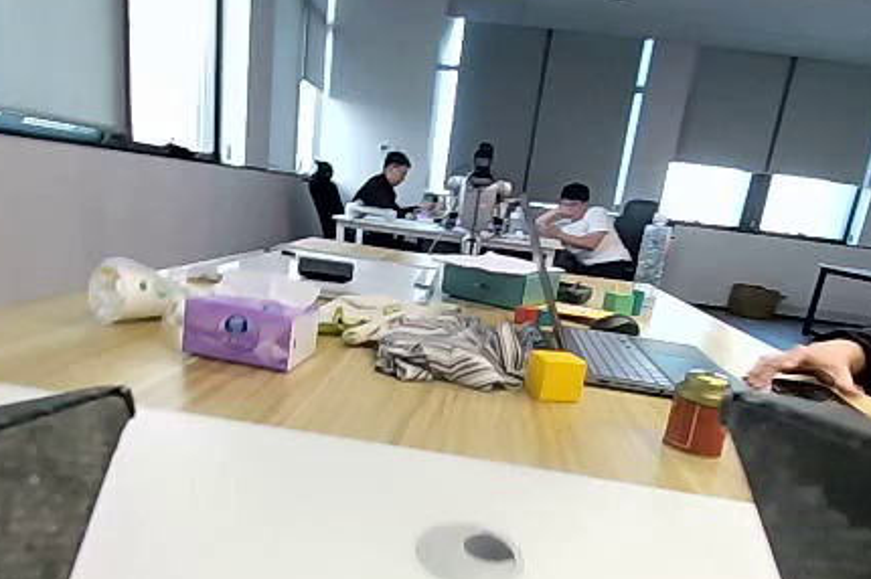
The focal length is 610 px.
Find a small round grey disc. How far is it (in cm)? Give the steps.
Position in the image: (462, 553)
Opposite edges: (418, 556), (519, 556)
Span in pixels = 519 - 418 = 101 px
Actual span ≈ 5.9 cm
Depth = focal length · actual span / span in pixels = 610 · 5.9 / 101 = 35.6 cm
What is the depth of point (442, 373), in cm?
70.1
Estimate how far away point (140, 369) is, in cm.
61.3
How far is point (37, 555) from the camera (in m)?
0.07
